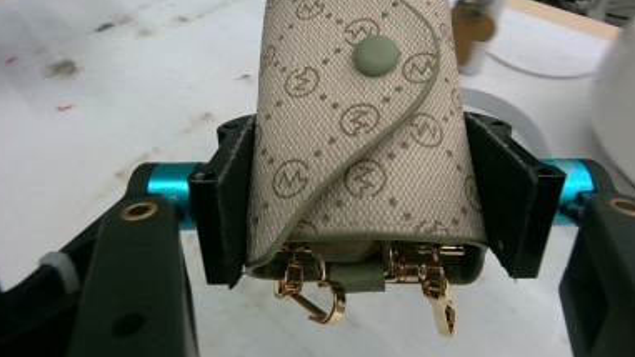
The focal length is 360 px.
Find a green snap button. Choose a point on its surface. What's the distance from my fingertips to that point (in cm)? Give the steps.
Where the fingertips would meet: pixel (359, 181), depth ≈ 11.2 cm
Green snap button: pixel (377, 52), depth ≈ 9.0 cm
Ahead = object depth − fingertip depth = 9.0 − 11.2 = -2.2 cm
Right of the fingertips ≈ 0.3 cm
Down from the fingertips ≈ -3.3 cm
Total distance = √(ahead² + right² + down²) = √((-2.2)² + 0.3² + (-3.3)²) = 4.0 cm
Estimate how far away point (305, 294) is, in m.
0.18
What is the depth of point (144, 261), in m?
0.06
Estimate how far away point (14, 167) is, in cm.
23.5
